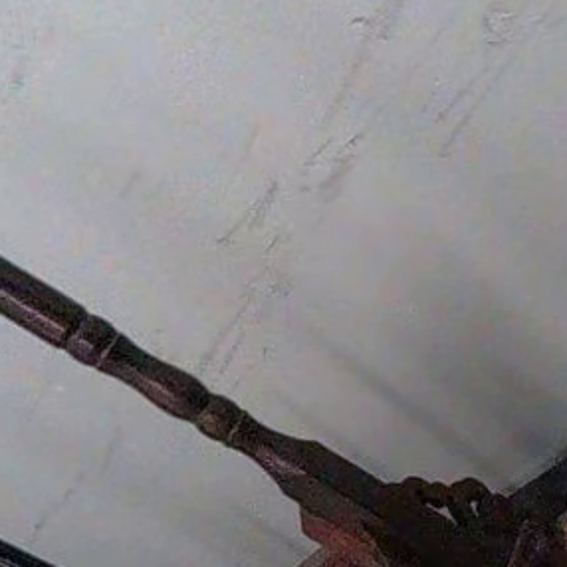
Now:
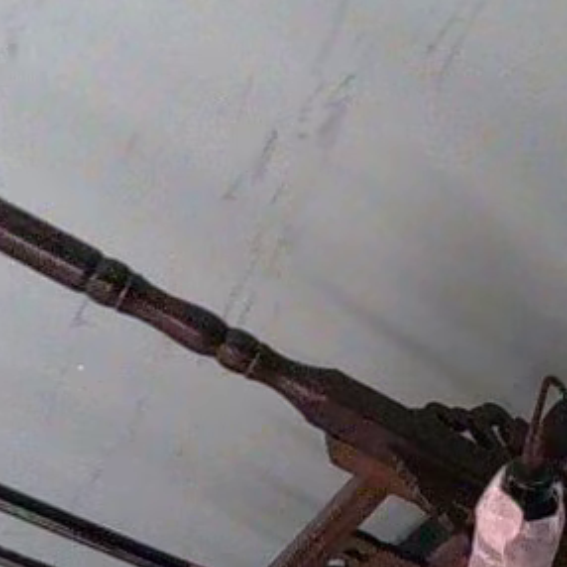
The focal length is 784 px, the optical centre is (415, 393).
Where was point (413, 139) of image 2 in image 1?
[415, 202]
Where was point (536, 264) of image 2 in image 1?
[529, 333]
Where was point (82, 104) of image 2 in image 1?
[83, 136]
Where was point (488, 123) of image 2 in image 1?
[493, 194]
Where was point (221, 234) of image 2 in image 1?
[213, 275]
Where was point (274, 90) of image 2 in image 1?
[279, 141]
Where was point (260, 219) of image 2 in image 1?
[255, 263]
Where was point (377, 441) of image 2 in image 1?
[352, 518]
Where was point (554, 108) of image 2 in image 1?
[560, 185]
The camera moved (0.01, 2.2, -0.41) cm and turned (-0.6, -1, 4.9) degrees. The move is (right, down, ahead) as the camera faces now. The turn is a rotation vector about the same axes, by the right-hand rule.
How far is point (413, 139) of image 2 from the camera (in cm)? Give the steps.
Match in image 1: (415, 202)
Lens distortion: small
Without the rotation = (415, 202) rotated by (0.6, 1, -4.9) degrees = (412, 193)
Shift in y = 193 − 139 = 54 px
Pixels from centre = 193 − 393 = -200 px
Depth = (focal length × move down − pixels from centre × move ahead) / shift = (784 × 2.2 − (-200) × (-0.41)) / 54 = (1724.8 − 82) / 54 = 1642.8 / 54 = 30.4 cm
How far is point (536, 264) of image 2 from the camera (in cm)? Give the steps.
Match in image 1: (529, 333)
Lens distortion: small
Without the rotation = (529, 333) rotated by (0.6, 1, -4.9) degrees = (537, 314)
Shift in y = 314 − 264 = 50 px
Pixels from centre = 314 − 393 = -79 px
Depth = (focal length × move down − pixels from centre × move ahead) / shift = (784 × 2.2 − (-79) × (-0.41)) / 50 = (1724.8 − 32.39) / 50 = 1692.41 / 50 = 33.8 cm
